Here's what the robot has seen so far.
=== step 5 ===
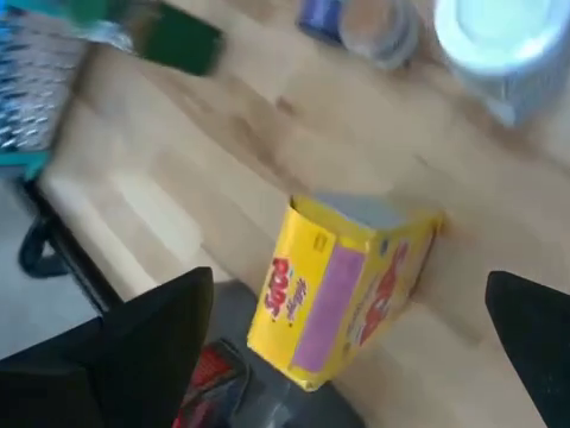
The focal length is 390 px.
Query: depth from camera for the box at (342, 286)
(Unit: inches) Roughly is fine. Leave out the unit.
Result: 6
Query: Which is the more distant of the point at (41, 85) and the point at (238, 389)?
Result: point at (41, 85)
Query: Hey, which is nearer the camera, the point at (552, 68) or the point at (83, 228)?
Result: point at (552, 68)
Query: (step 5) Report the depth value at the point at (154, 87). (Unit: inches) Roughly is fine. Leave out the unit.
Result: 15
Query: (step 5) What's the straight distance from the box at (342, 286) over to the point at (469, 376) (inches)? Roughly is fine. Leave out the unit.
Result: 6
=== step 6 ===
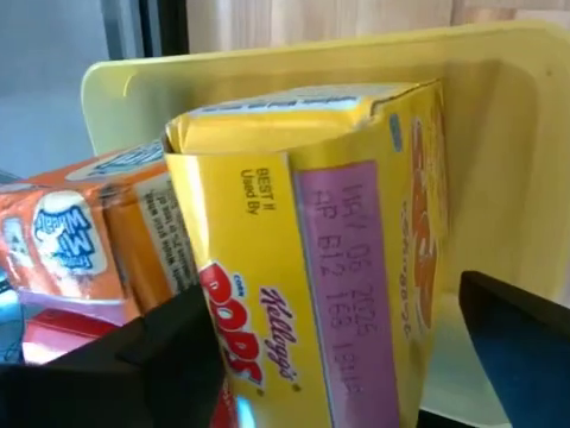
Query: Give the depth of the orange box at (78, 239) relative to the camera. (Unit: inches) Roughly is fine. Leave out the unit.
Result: 4
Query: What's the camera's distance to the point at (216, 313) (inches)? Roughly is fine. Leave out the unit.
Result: 3
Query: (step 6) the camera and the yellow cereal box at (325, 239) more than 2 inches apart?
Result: yes
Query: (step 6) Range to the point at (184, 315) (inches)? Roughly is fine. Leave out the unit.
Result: 3
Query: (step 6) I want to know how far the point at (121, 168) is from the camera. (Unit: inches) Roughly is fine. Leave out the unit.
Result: 5
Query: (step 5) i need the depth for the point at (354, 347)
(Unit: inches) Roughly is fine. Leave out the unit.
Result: 7
